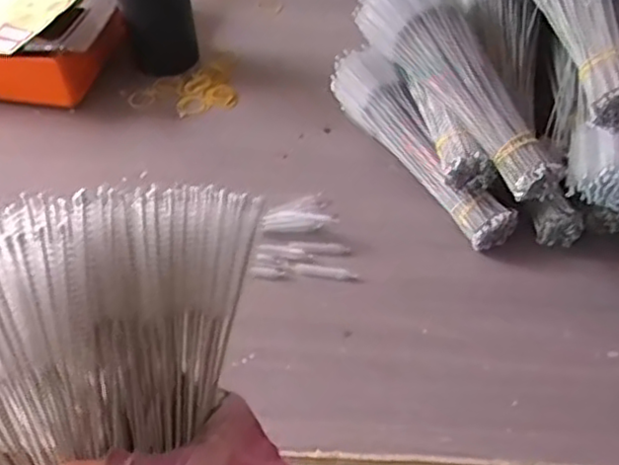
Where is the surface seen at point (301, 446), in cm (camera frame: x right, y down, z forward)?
(-0.6, 16.1, 51.7)

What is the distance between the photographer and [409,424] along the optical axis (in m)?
0.526

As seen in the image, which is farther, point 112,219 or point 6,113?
point 6,113

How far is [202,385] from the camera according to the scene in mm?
319

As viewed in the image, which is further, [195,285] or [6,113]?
[6,113]

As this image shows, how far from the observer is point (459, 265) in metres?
0.622

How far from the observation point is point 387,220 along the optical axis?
2.172ft

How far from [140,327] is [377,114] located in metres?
0.430

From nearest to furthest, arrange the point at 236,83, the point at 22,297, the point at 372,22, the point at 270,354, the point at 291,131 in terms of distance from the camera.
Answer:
the point at 22,297, the point at 270,354, the point at 372,22, the point at 291,131, the point at 236,83

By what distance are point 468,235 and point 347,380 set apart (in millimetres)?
178

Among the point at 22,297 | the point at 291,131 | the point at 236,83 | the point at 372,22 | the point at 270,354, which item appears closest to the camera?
the point at 22,297

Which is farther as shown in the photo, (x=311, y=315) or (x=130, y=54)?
(x=130, y=54)

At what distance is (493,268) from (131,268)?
393 millimetres

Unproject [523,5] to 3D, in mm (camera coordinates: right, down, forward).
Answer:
(206, -218, 654)

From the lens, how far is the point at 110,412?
308 millimetres

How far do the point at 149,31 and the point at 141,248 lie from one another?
55.1 centimetres

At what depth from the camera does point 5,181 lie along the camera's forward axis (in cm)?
72.0

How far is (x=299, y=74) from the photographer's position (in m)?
0.800

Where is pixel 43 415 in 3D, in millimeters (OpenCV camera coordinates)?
(-114, 78, 299)

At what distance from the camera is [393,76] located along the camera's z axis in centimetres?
67.7

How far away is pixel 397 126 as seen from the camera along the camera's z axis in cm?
67.3

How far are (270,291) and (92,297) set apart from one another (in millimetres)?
295

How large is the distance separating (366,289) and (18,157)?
0.401 meters
